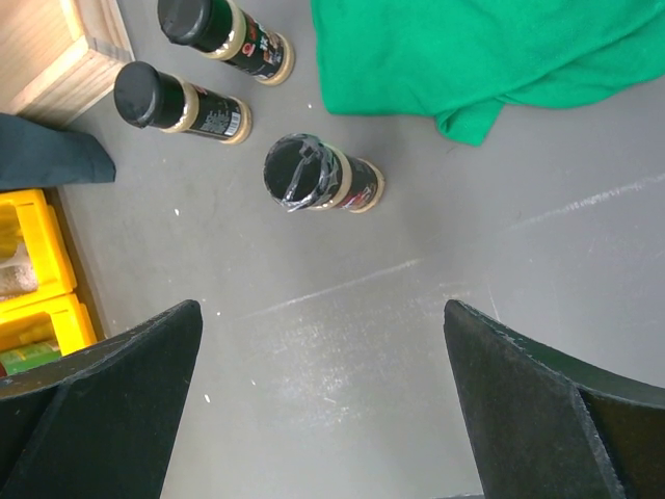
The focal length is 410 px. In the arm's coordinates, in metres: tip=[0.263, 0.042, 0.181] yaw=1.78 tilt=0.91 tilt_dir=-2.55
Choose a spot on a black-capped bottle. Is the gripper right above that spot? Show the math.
Black-capped bottle: pixel (156, 99)
Spot straight below the gripper: (423, 270)
Error right in the picture ≈ -0.147 m
Error up in the picture ≈ 0.112 m
Picture right, in the arm's axes = (cos(yaw), sin(yaw)) = (cos(1.78), sin(1.78)) = (-0.208, 0.978)
Picture up, in the arm's axes = (-sin(yaw), cos(yaw)) = (-0.978, -0.208)
Move = error right · picture right + error up · picture up = -0.147 · (-0.208, 0.978) + 0.112 · (-0.978, -0.208) = (-0.079, -0.167) m
Goal = tip + move = (0.263, 0.042) + (-0.079, -0.167) = (0.184, -0.125) m
Length of the move = √((-0.079)² + (-0.167)²) = 0.185 m
Lined up (within 0.02 m)? 0.185 ≥ 0.02, so no
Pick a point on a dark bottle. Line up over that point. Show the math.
Dark bottle: pixel (308, 174)
Spot straight below the gripper: (423, 270)
Error right in the picture ≈ -0.039 m
Error up in the picture ≈ 0.058 m
Picture right, in the arm's axes = (cos(yaw), sin(yaw)) = (cos(1.78), sin(1.78)) = (-0.208, 0.978)
Picture up, in the arm's axes = (-sin(yaw), cos(yaw)) = (-0.978, -0.208)
Move = error right · picture right + error up · picture up = -0.039 · (-0.208, 0.978) + 0.058 · (-0.978, -0.208) = (-0.049, -0.050) m
Goal = tip + move = (0.263, 0.042) + (-0.049, -0.050) = (0.214, -0.008) m
Length of the move = √((-0.049)² + (-0.050)²) = 0.070 m
Lined up before moving (within 0.02 m)? 0.070 ≥ 0.02, so no
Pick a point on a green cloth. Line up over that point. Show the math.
Green cloth: pixel (449, 61)
Spot straight below the gripper: (423, 270)
Error right in the picture ≈ 0.020 m
Error up in the picture ≈ 0.139 m
Picture right, in the arm's axes = (cos(yaw), sin(yaw)) = (cos(1.78), sin(1.78)) = (-0.208, 0.978)
Picture up, in the arm's axes = (-sin(yaw), cos(yaw)) = (-0.978, -0.208)
Move = error right · picture right + error up · picture up = 0.020 · (-0.208, 0.978) + 0.139 · (-0.978, -0.208) = (-0.140, -0.009) m
Goal = tip + move = (0.263, 0.042) + (-0.140, -0.009) = (0.123, 0.033) m
Length of the move = √((-0.140)² + (-0.009)²) = 0.140 m
Lined up before moving (within 0.02 m)? 0.140 ≥ 0.02, so no
